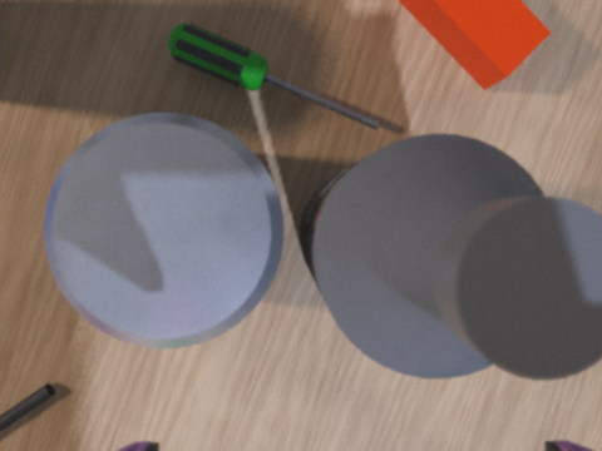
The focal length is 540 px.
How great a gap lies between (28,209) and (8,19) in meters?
0.09

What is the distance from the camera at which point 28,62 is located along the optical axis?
0.884 feet

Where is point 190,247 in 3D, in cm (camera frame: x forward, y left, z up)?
(16.6, 3.4, -0.7)

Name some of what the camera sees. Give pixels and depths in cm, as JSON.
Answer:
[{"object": "bottle", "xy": [489, 268], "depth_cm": 8.6}, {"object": "can", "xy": [163, 229], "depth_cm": 16.5}, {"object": "screwdriver", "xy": [241, 67], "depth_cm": 25.5}]

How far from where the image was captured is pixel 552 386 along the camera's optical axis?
28.5 cm

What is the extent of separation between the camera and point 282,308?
278 millimetres

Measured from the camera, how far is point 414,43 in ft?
0.91

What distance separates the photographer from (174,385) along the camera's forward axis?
0.909ft

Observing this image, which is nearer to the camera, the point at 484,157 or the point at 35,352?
the point at 484,157

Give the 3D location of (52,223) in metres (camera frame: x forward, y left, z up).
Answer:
(0.164, 0.075, 0.001)

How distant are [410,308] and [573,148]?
0.21 m

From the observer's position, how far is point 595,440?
28.7cm

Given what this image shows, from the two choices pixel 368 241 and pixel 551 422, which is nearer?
pixel 368 241

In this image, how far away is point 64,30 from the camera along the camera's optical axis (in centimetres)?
27.0

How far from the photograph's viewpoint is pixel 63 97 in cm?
27.1

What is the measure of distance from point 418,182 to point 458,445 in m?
0.21

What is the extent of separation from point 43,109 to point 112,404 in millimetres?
152
